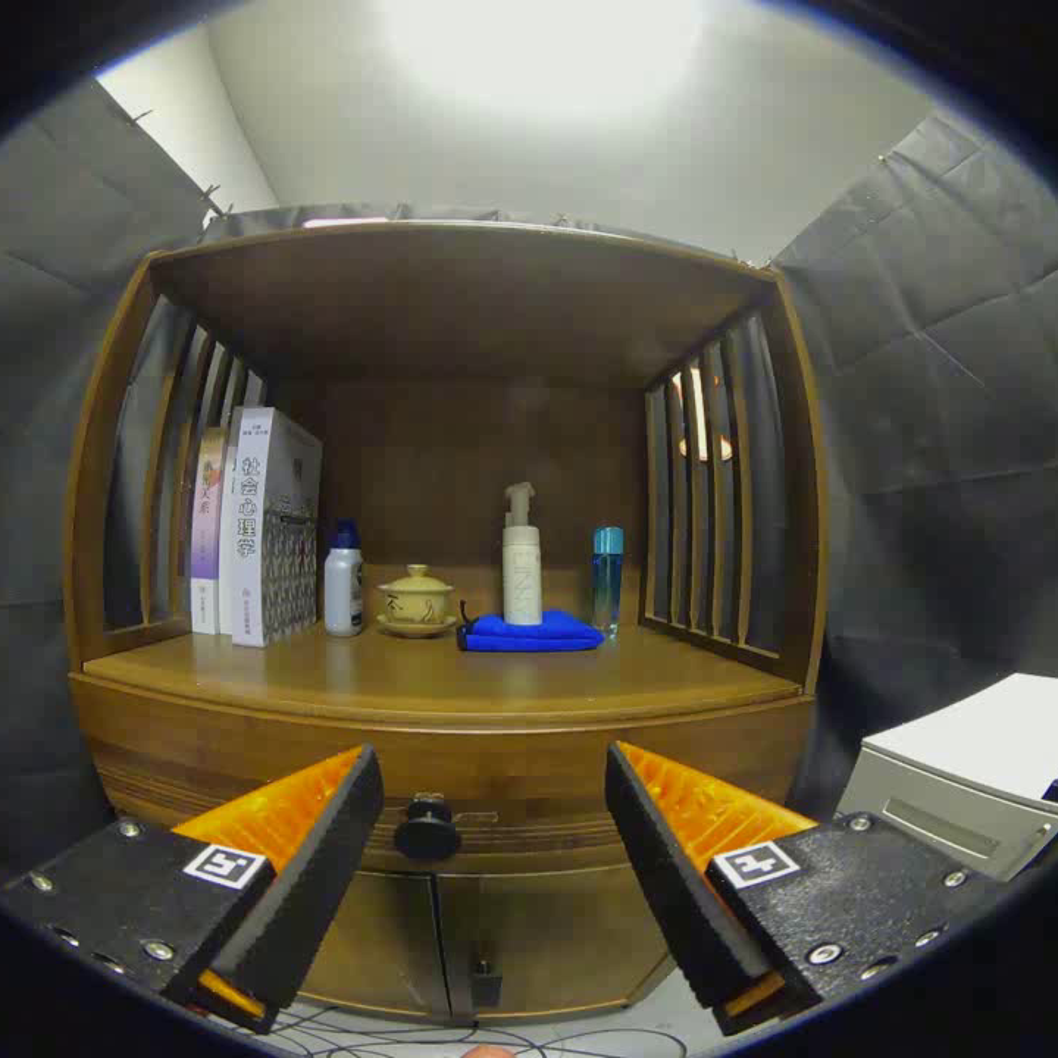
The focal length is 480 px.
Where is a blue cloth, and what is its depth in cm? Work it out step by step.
Location: (495, 637)
Edge pixels: (460, 631), (597, 631)
Size in the image = 597 - 460 = 137 px
Physical size ≈ 13.2 cm
Depth = focal length × physical size / size in the image = 480 × 13.2 / 137 = 46.2 cm
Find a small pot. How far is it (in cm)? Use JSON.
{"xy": [416, 597], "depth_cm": 48.1}
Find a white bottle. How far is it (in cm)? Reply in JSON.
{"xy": [520, 534], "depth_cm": 53.1}
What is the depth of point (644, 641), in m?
0.491
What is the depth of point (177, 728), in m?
0.250
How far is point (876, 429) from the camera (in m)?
0.790
